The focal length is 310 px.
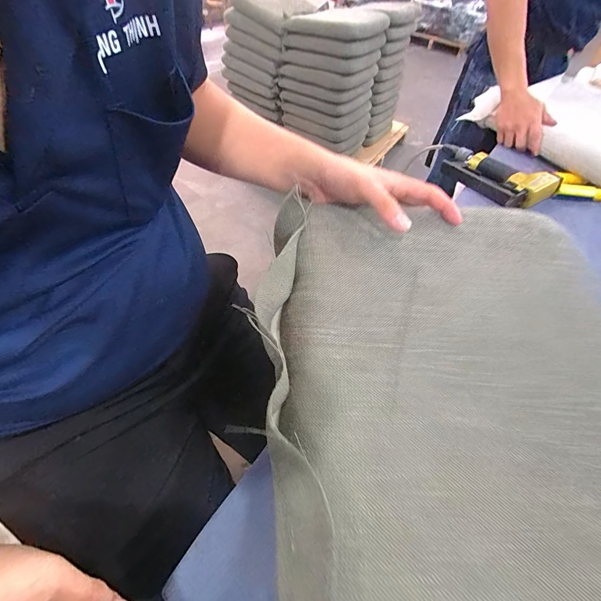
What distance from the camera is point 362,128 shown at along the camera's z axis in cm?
204.7

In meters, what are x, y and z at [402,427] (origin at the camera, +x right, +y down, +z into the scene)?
(0.086, 0.107, 0.259)

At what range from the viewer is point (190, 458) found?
1.337ft

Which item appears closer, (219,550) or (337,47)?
(219,550)

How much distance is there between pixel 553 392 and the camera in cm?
28.5

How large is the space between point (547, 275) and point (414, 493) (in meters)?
0.289

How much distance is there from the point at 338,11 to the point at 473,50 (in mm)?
1334

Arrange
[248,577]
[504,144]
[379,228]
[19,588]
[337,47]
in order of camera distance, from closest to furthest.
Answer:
[19,588], [248,577], [379,228], [504,144], [337,47]

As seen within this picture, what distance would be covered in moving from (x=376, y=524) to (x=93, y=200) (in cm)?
32.3

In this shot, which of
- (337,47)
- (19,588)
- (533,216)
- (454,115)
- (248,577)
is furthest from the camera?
(337,47)

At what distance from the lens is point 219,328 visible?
47.5cm

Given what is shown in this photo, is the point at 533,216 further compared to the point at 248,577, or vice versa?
the point at 533,216

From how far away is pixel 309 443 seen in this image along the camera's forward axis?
0.253 meters

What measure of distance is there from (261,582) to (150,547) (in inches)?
6.49

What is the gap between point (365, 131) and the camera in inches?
81.60

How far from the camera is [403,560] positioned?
0.215 metres

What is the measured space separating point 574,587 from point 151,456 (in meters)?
0.411

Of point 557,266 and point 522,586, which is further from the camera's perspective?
point 557,266

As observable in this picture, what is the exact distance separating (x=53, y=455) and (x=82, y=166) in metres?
0.318

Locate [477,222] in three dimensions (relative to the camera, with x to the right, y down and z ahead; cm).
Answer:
(22.0, -9.7, 38.5)

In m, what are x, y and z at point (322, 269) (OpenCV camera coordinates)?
(0.024, -0.034, 0.341)

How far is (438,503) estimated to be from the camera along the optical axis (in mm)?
234

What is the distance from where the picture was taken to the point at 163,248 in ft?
1.089
